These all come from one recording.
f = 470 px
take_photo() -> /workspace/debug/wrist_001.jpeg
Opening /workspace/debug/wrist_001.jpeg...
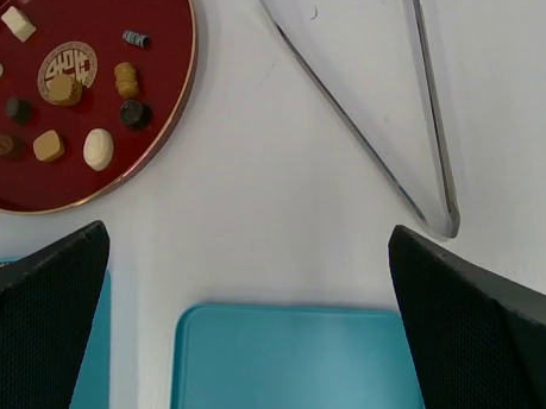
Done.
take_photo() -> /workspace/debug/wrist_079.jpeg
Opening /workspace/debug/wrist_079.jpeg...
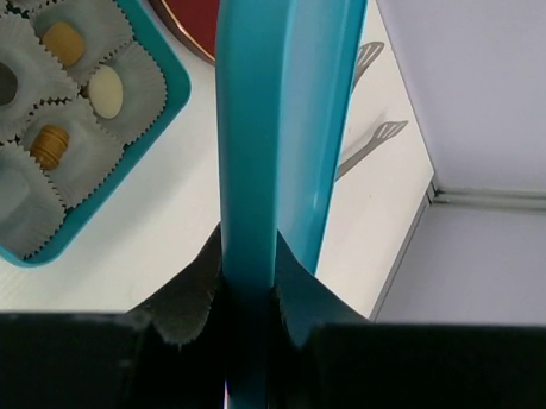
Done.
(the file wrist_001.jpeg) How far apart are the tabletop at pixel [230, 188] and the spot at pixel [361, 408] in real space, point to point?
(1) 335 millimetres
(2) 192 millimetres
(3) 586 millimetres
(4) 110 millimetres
(2)
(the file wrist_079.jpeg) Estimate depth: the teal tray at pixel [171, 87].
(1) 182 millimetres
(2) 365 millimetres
(2)
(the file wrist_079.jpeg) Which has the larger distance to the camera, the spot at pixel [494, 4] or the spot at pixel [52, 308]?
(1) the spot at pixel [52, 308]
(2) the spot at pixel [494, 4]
(2)
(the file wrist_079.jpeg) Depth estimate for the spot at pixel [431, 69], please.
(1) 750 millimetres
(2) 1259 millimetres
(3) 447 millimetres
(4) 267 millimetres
(1)
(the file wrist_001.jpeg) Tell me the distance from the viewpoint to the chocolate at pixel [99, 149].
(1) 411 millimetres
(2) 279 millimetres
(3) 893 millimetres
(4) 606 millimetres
(1)
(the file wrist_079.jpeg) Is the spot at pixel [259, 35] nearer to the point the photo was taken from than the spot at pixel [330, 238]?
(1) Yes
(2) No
(1)
